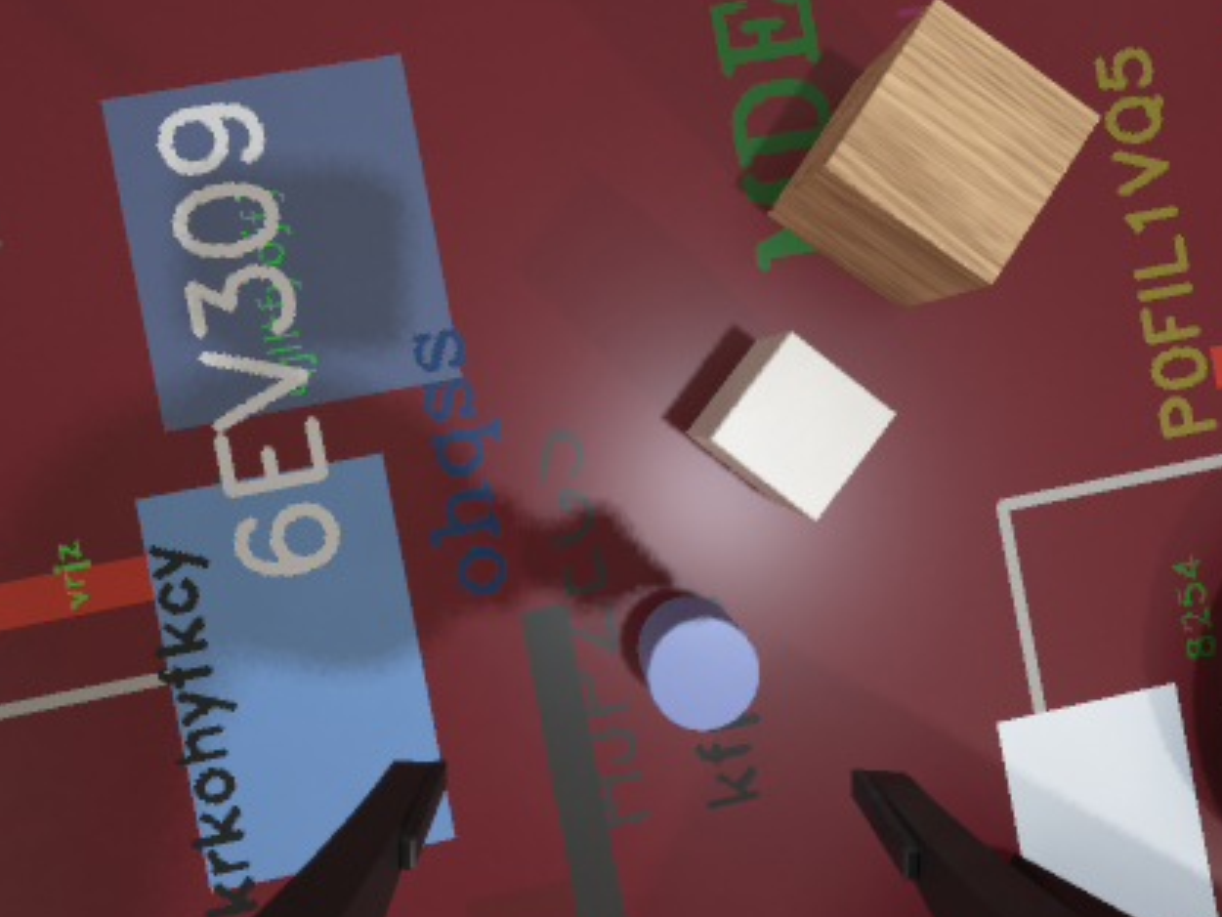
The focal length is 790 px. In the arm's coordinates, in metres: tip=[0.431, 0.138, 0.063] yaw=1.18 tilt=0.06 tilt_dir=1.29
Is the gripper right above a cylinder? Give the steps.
Cylinder: pixel (698, 663)
Spot straight below the gripper: (607, 615)
Gap right in the image ≈ 0.022 m
Gap up in the image ≈ -0.007 m
Image right, in the arm's axes = (cos(yaw), sin(yaw)) = (cos(1.18), sin(1.18)) = (0.381, 0.925)
Image up, in the arm's axes = (-sin(yaw), cos(yaw)) = (-0.925, 0.381)
Move = gap right * image right + gap up * image up = 0.022 * (0.381, 0.925) + (-0.007) * (-0.925, 0.381) = (0.015, 0.018) m
Goal = tip + move = (0.431, 0.138) + (0.015, 0.018) = (0.446, 0.156) m
Length of the move = sqrt(0.015^2 + 0.018^2) = 0.023 m
Lined up (within 0.02 m)? 0.023 >= 0.02, so no
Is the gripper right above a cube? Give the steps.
Cube: pixel (936, 162)
Spot straight below the gripper: (607, 615)
Gap right in the image ≈ 0.071 m
Gap up in the image ≈ 0.121 m
Image right, in the arm's axes = (cos(yaw), sin(yaw)) = (cos(1.18), sin(1.18)) = (0.381, 0.925)
Image up, in the arm's axes = (-sin(yaw), cos(yaw)) = (-0.925, 0.381)
Move = gap right * image right + gap up * image up = 0.071 * (0.381, 0.925) + 0.121 * (-0.925, 0.381) = (-0.085, 0.112) m
Goal = tip + move = (0.431, 0.138) + (-0.085, 0.112) = (0.346, 0.250) m
Length of the move = sqrt((-0.085)^2 + 0.112^2) = 0.141 m
Lined up (within 0.02 m)? 0.141 >= 0.02, so no
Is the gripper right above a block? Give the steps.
Block: pixel (792, 423)
Spot straight below the gripper: (607, 615)
Gap right in the image ≈ 0.043 m
Gap up in the image ≈ 0.058 m
Image right, in the arm's axes = (cos(yaw), sin(yaw)) = (cos(1.18), sin(1.18)) = (0.381, 0.925)
Image up, in the arm's axes = (-sin(yaw), cos(yaw)) = (-0.925, 0.381)
Move = gap right * image right + gap up * image up = 0.043 * (0.381, 0.925) + 0.058 * (-0.925, 0.381) = (-0.037, 0.062) m
Goal = tip + move = (0.431, 0.138) + (-0.037, 0.062) = (0.394, 0.200) m
Length of the move = sqrt((-0.037)^2 + 0.062^2) = 0.072 m
Lined up (within 0.02 m)? 0.072 >= 0.02, so no
